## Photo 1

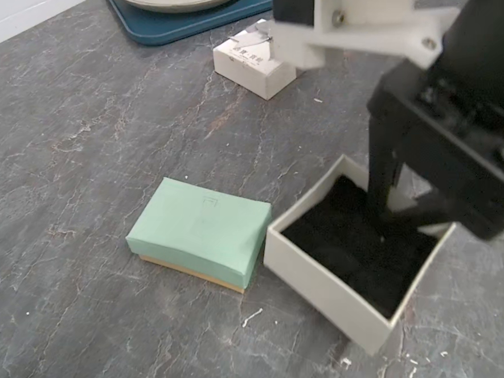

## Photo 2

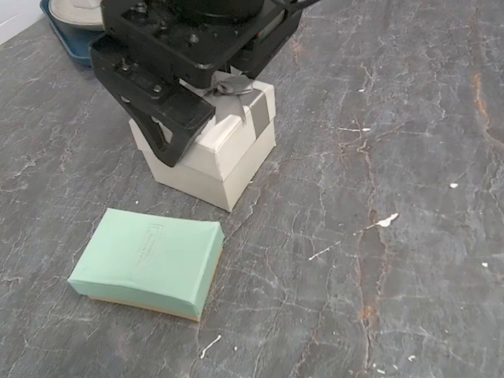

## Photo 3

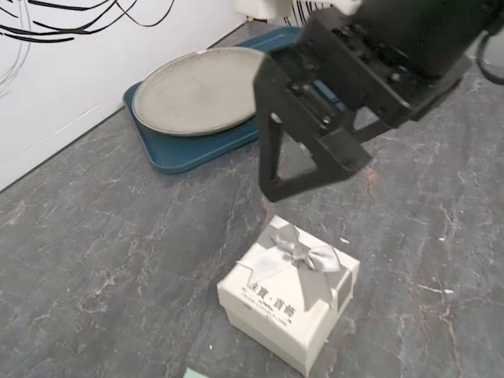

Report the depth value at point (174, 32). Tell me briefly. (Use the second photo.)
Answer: Point (174, 32) is at a depth of 18.5cm.
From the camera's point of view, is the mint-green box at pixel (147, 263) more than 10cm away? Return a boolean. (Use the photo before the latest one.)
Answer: True
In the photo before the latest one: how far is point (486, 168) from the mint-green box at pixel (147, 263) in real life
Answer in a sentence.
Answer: As the crow flies, the mint-green box at pixel (147, 263) to point (486, 168) is 23.8cm.
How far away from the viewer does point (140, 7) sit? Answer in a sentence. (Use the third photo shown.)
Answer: From where the picture was taken, point (140, 7) is about 57.5cm away.
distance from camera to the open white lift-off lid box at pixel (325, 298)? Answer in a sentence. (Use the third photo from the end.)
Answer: The distance from the camera to the open white lift-off lid box at pixel (325, 298) is 19.6cm.
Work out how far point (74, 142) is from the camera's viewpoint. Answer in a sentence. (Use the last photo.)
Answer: Seen from the camera, point (74, 142) lies at a depth of 55.1cm.
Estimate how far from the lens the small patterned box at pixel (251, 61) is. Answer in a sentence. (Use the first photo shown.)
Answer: Along the camera's viewing axis, the small patterned box at pixel (251, 61) is 36.2cm out.
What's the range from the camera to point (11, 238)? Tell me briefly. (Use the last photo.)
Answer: Along the camera's viewing axis, point (11, 238) is 41.6cm out.
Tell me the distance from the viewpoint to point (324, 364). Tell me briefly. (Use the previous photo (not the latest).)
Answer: The estimated depth of point (324, 364) from the camera is 20.7cm.
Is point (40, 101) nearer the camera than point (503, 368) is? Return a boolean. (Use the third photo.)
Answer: False
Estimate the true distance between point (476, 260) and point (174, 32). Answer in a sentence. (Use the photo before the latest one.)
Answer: The actual distance between point (476, 260) and point (174, 32) is close to 21.1cm.
